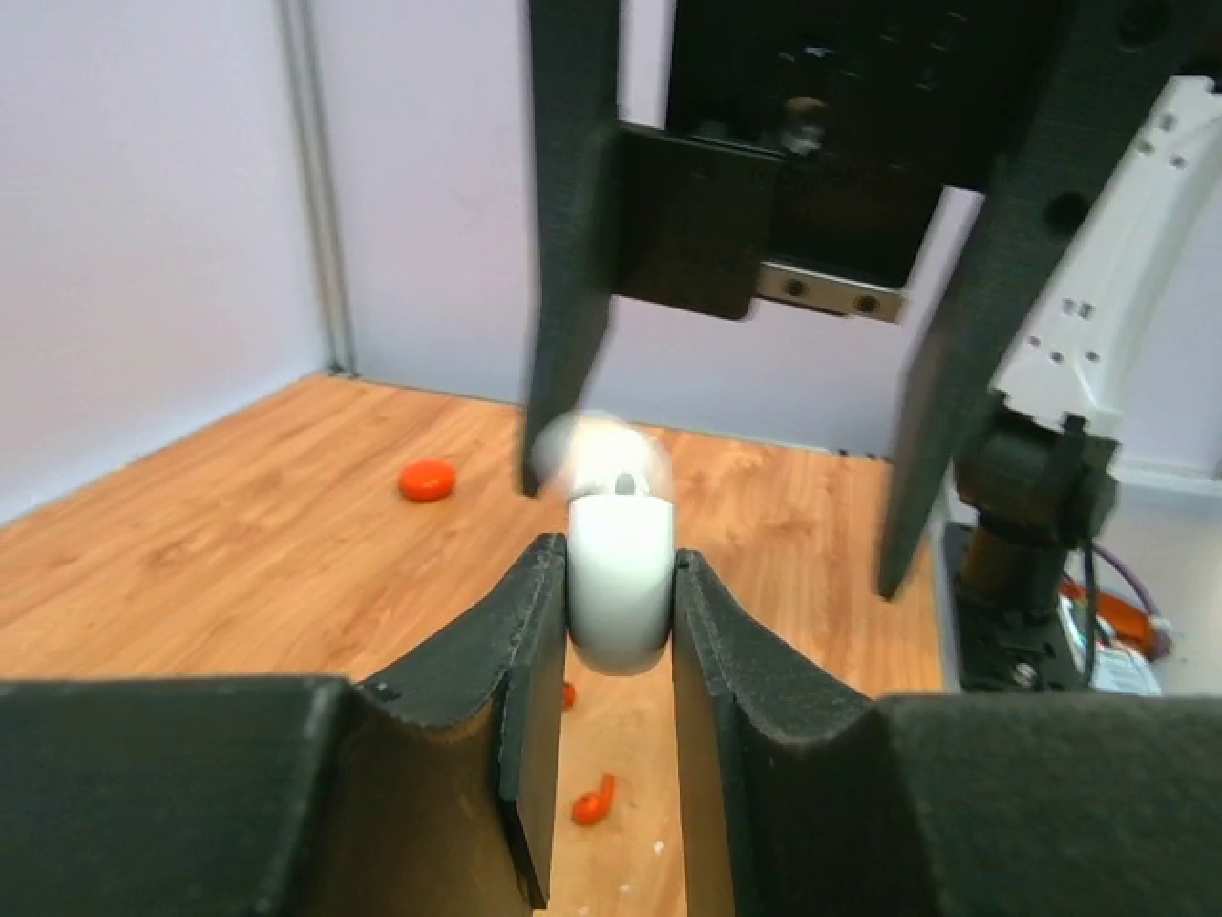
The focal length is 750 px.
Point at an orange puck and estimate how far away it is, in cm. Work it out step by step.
Pixel: (428, 480)
Edges: (398, 481), (455, 481)
Size in the image = 455 - 398 = 57 px
Real size ~ 4.8 cm
Distance from the camera = focal length * real size / size in the image = 750 * 4.8 / 57 = 63.2 cm
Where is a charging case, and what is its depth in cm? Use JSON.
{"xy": [623, 553], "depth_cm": 12.8}
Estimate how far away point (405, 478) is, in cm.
64.6
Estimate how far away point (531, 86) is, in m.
0.156
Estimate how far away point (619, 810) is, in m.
0.371
